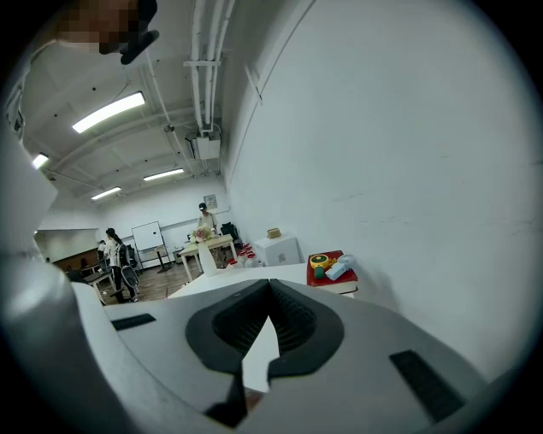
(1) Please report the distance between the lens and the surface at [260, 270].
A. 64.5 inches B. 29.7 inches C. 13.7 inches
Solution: B
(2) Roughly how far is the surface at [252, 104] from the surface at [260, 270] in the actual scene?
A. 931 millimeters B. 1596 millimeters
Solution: B
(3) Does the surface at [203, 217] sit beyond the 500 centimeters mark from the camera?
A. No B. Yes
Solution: A
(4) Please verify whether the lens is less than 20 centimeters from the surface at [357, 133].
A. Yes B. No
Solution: B
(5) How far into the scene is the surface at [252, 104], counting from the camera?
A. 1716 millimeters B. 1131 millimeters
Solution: B
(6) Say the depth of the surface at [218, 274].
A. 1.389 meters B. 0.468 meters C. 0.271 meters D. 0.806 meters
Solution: D
